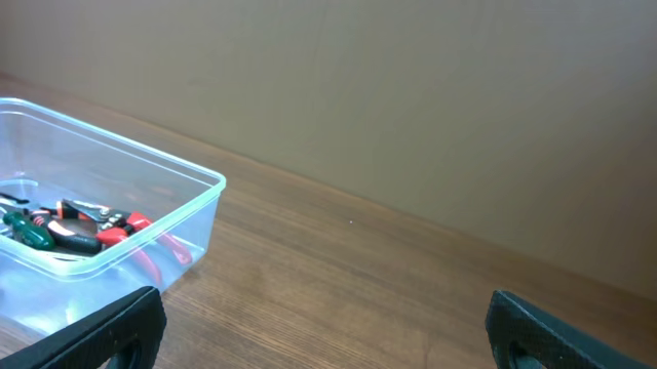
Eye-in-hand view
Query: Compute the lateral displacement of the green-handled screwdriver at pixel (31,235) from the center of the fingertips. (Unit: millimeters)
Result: From here, 288 mm left.
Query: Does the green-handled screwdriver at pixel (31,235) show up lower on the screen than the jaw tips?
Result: No.
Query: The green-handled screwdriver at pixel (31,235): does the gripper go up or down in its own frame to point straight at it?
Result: Move down.
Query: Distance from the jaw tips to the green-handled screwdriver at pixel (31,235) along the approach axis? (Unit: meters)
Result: Around 0.20 m forward.
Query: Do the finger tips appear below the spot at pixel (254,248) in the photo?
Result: Yes.
